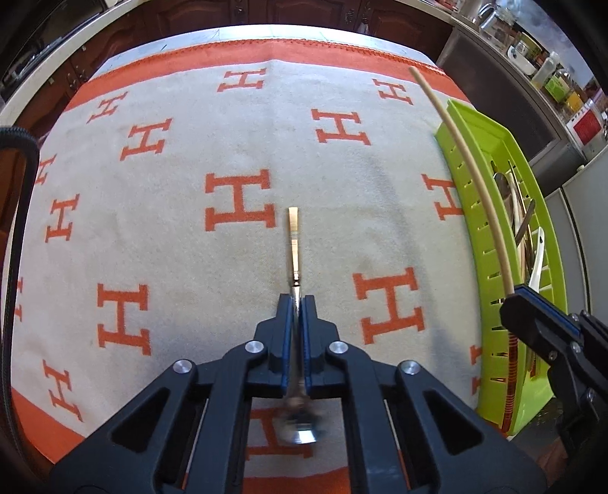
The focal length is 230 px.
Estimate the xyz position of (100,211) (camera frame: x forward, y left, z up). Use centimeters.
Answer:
(13.4, 15.5, 2.1)

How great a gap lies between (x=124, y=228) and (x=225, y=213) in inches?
3.08

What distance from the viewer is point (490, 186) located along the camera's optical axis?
131 mm

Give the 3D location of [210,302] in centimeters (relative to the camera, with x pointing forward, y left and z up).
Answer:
(12.5, 5.0, -3.7)

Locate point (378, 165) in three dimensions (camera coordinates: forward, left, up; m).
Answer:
(0.174, -0.065, 0.058)

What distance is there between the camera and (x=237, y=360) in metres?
0.072

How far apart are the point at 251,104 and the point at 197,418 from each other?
0.733ft

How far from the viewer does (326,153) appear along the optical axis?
172 mm

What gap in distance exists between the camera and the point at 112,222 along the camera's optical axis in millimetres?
133

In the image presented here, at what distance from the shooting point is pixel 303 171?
163 millimetres

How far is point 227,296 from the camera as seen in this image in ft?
0.418

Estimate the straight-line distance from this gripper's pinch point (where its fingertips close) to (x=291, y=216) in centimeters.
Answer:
5.2

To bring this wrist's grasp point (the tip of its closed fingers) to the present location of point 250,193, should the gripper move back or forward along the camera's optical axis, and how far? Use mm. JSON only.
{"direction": "forward", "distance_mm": 21}

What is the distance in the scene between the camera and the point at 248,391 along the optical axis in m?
0.066

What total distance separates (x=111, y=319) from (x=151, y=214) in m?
0.079

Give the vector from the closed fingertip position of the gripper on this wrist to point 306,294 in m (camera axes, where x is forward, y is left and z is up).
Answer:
(0.002, -0.005, 0.002)

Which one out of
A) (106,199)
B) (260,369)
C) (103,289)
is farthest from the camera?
(106,199)

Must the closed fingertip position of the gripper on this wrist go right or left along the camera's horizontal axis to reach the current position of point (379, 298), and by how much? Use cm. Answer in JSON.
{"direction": "right", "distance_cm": 5.1}

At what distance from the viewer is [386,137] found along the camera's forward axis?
18.9 centimetres

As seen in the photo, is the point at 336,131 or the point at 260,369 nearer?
the point at 260,369

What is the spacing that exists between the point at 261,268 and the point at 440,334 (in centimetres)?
13.1

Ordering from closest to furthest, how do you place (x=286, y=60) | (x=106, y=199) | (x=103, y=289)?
1. (x=103, y=289)
2. (x=106, y=199)
3. (x=286, y=60)

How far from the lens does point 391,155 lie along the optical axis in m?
0.181

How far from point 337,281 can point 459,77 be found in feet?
3.003

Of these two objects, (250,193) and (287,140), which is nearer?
(250,193)

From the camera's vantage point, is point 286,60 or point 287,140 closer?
point 287,140

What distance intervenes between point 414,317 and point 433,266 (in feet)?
0.134
